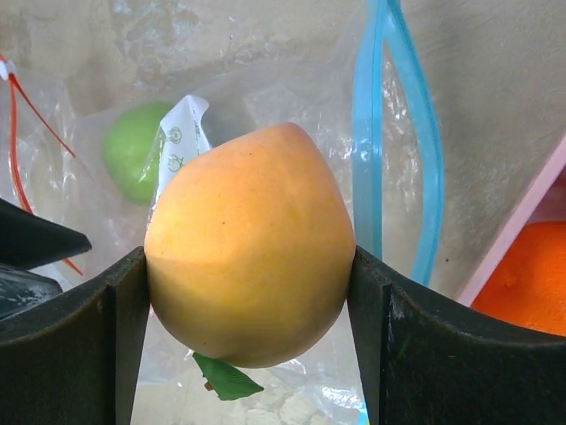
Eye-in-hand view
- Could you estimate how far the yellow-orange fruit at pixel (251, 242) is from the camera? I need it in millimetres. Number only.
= 114
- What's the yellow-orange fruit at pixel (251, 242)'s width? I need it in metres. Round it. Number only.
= 0.07
